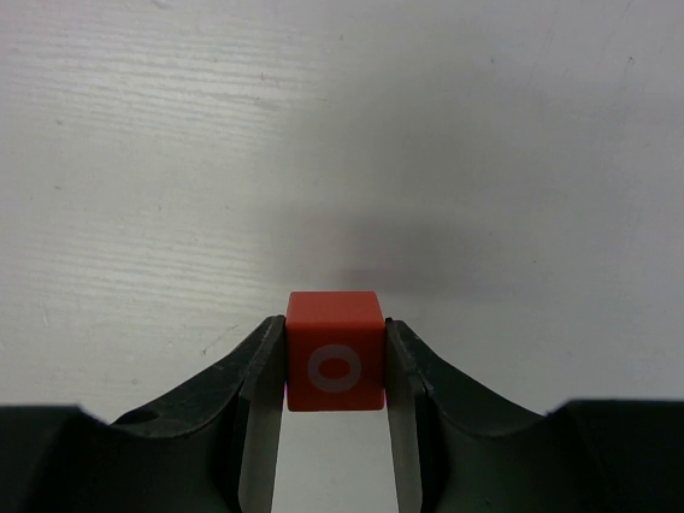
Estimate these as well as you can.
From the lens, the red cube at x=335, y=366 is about 137 millimetres away.
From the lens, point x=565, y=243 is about 207 millimetres away.
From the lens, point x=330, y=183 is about 194 millimetres away.
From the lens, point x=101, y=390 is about 212 millimetres away.
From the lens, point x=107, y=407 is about 215 millimetres away.
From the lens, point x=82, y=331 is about 204 millimetres away.
